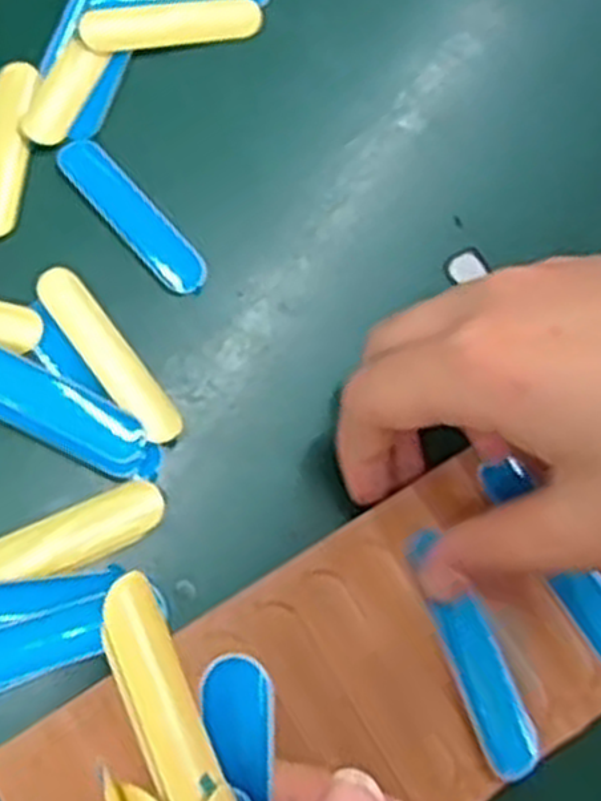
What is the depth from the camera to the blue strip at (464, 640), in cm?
28.2
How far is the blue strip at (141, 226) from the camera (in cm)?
33.6
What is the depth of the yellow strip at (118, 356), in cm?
31.9
